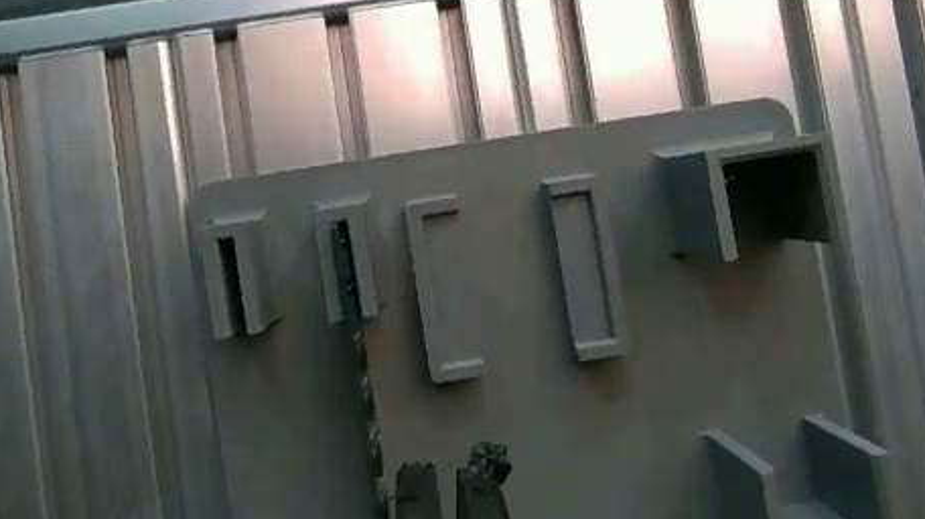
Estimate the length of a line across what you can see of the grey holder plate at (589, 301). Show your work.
Physical span ≈ 20.7 cm
Edges: (222, 426), (830, 334)
Span in the image = √((830 − 222)² + (426 − 334)²) = 615 px
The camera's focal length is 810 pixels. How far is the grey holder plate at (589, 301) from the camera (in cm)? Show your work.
Distance = focal length × physical span ÷ span in the image = 810 × 20.7 ÷ 615 = 27.3 cm
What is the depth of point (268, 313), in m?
0.260
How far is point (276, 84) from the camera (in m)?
0.280
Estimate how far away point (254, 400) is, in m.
0.270
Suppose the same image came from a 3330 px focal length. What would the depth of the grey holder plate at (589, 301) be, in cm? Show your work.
Distance = focal length × physical span ÷ span in the image = 3330 × 20.7 ÷ 615 = 112.1 cm
